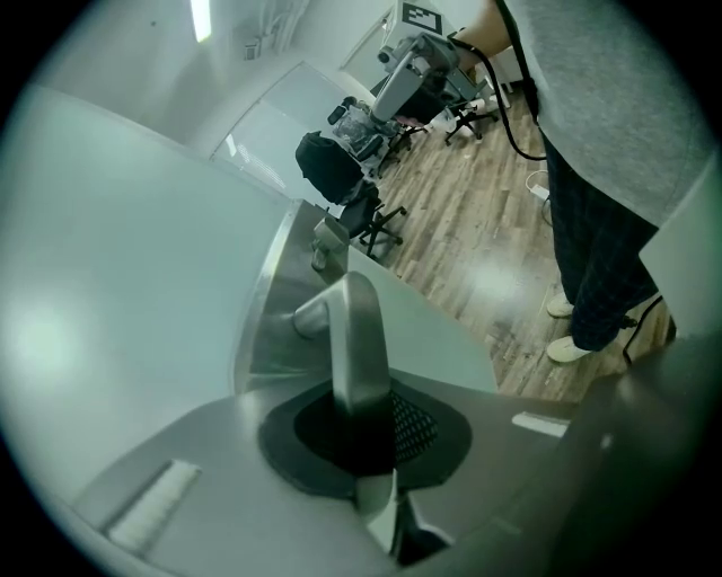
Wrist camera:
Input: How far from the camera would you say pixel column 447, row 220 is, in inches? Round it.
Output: 44 inches
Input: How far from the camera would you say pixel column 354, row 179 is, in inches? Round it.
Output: 50 inches
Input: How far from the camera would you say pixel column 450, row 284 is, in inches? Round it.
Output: 37 inches
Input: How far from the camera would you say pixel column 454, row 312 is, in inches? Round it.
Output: 35 inches
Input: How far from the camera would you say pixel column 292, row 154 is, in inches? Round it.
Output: 83 inches
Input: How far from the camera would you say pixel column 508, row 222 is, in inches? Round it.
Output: 31 inches
